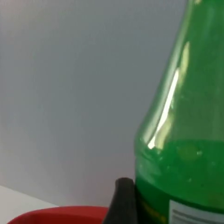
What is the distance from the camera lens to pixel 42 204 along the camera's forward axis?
37.2cm

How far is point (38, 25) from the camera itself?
1.071 ft

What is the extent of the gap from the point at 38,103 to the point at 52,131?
3.9cm

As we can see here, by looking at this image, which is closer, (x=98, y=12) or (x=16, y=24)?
(x=98, y=12)

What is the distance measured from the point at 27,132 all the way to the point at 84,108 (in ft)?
0.331

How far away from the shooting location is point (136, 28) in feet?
0.880

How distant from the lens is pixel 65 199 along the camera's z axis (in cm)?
35.5

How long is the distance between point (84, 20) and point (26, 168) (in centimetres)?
21.1

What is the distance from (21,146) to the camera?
1.241ft

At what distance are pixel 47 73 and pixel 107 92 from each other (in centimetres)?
8.4

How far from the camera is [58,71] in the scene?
12.67 inches

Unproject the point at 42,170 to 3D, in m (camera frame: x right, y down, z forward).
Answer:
(-0.091, 0.076, 0.367)

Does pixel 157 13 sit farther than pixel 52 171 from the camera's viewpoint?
No

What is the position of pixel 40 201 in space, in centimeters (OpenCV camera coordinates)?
(-9.6, 12.0, 37.9)

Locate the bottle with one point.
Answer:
(197, 140)

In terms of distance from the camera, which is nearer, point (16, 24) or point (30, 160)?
point (16, 24)

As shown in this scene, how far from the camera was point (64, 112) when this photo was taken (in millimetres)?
328

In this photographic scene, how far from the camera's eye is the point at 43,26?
32.3 centimetres
